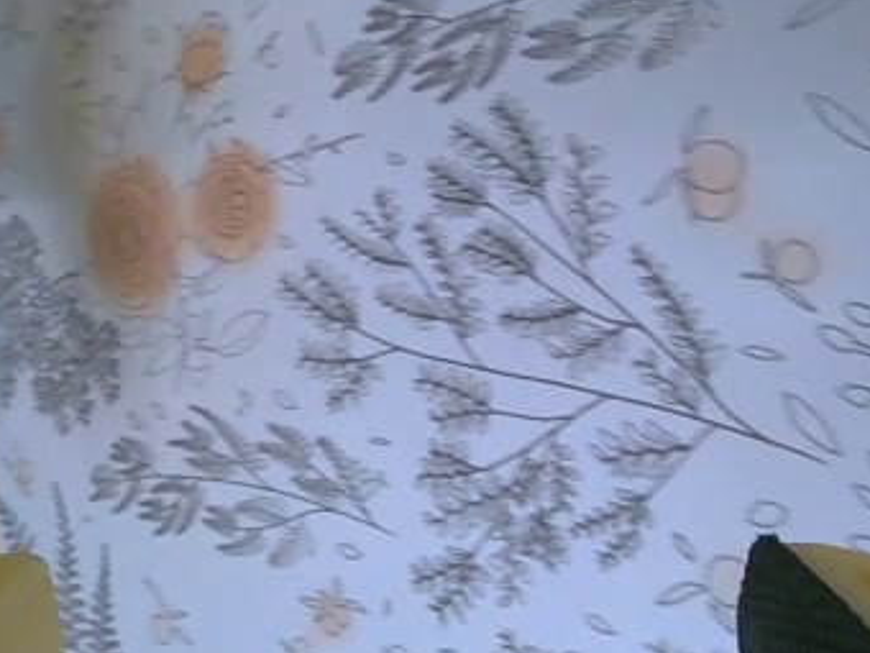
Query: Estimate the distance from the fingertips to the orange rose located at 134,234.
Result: About 191 mm.
